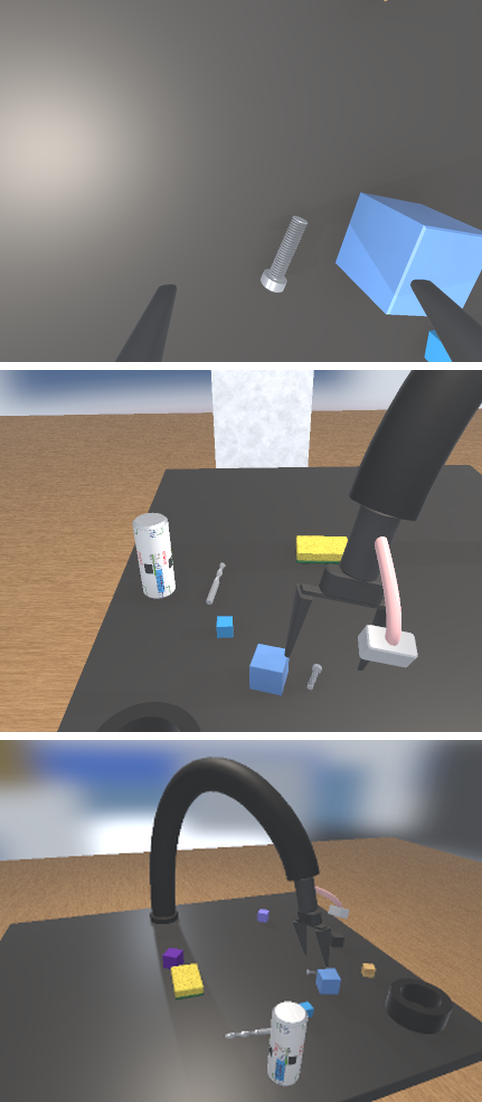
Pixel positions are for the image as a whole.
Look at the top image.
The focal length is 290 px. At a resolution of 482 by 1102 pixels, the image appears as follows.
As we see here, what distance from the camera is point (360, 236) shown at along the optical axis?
14.4 cm

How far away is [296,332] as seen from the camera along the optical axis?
16.7 cm

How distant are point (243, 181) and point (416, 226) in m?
0.073

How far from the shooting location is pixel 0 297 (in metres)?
0.122

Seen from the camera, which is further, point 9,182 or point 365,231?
point 365,231

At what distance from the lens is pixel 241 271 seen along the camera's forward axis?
0.146 metres

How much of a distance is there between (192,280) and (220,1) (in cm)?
12.2

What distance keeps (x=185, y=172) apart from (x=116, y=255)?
0.048 m

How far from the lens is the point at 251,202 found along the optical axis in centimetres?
13.7

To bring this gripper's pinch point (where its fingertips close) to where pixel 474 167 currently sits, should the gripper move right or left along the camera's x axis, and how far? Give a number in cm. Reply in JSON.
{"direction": "right", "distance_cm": 11.2}

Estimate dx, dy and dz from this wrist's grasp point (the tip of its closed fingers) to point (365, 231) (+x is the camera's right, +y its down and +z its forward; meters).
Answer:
(0.041, -0.015, 0.031)

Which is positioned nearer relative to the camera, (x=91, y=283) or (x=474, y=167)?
(x=91, y=283)

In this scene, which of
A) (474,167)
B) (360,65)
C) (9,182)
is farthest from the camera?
(474,167)

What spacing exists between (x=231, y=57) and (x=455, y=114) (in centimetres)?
12.1

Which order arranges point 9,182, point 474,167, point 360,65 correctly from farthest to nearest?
point 474,167
point 360,65
point 9,182

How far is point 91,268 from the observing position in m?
0.128

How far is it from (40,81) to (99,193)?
0.045 metres

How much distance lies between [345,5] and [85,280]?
0.533 ft

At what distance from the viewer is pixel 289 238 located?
0.138m

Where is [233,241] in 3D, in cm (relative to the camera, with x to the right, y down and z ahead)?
(-0.4, 2.9, 14.0)

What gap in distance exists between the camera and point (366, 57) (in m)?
0.130

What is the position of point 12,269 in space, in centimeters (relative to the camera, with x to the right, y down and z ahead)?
(-9.4, 3.6, 12.0)

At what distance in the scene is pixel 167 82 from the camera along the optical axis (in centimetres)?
11.3

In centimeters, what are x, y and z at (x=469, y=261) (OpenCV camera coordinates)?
(9.7, 3.4, 12.3)

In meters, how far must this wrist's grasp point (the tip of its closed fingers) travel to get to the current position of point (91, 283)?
0.089
